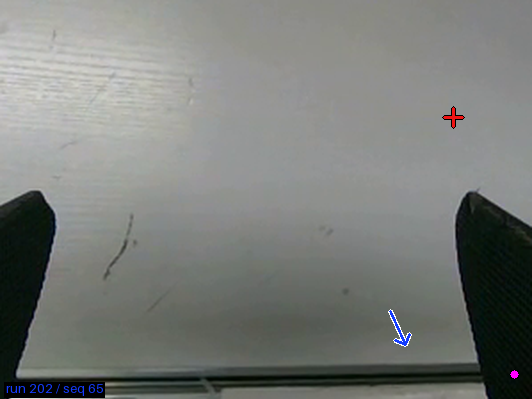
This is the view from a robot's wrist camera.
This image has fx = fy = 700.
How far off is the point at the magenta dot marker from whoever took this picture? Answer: about 11.3 cm
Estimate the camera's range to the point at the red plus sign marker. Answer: about 44.3 cm
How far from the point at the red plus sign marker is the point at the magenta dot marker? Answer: about 34.9 cm
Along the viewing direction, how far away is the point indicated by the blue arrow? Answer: about 44.8 cm
